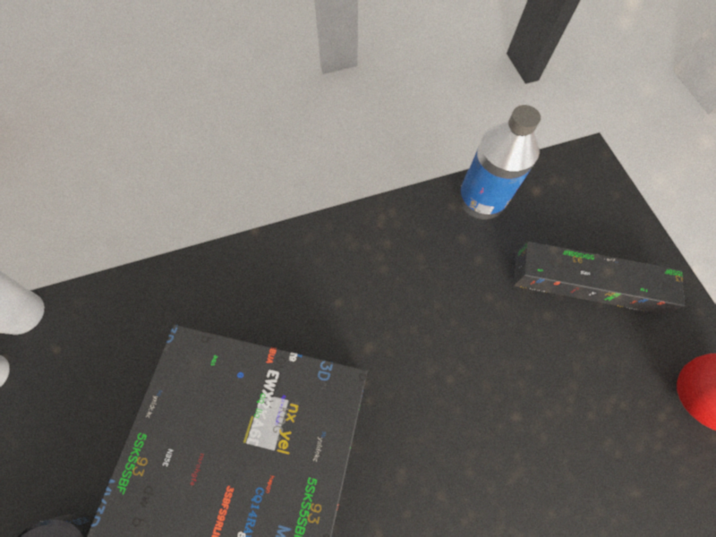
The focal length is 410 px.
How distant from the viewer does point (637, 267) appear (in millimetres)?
502

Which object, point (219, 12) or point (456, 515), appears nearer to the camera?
point (456, 515)

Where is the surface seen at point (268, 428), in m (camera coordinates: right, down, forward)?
(-0.087, 0.154, 0.397)

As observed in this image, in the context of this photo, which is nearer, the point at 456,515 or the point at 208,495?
the point at 208,495

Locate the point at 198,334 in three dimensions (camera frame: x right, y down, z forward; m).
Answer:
(-0.168, 0.069, 0.431)

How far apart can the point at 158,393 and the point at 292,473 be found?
0.506 ft

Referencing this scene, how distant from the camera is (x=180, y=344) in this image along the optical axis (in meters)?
0.427

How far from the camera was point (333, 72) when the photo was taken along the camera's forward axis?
6.257 feet

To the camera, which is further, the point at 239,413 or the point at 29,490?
the point at 29,490

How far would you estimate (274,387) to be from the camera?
1.348ft

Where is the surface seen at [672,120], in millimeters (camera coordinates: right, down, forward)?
(1390, -655, 1813)

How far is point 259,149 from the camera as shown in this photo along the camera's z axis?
5.716ft

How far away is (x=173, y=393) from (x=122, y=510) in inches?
4.16

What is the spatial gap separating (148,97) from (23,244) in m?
0.807

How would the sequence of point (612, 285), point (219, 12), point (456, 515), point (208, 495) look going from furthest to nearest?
point (219, 12)
point (612, 285)
point (456, 515)
point (208, 495)

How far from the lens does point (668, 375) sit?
1.613ft

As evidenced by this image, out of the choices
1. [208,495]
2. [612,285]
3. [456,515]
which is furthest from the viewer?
[612,285]

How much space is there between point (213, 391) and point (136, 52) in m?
2.125

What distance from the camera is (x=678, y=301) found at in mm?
486

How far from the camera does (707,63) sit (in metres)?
1.767

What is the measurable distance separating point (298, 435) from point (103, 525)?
18.5cm

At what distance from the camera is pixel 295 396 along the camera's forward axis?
408 millimetres

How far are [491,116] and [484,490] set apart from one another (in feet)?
5.601
